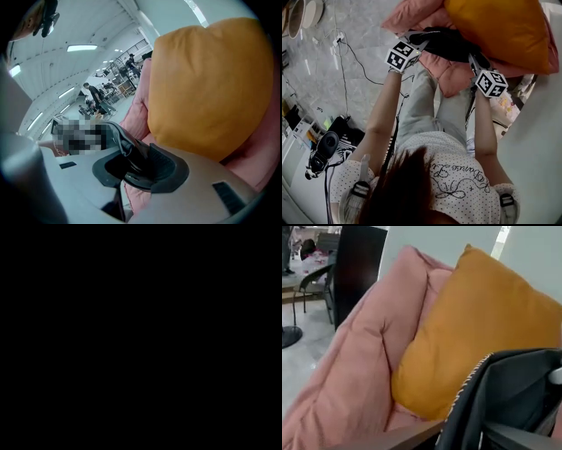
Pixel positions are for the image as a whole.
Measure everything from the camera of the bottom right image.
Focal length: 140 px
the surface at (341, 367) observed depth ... 26.5 centimeters
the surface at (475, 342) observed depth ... 29.6 centimeters
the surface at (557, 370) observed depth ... 13.1 centimeters
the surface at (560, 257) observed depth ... 41.3 centimeters
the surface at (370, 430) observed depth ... 24.9 centimeters
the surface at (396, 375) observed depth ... 36.3 centimeters
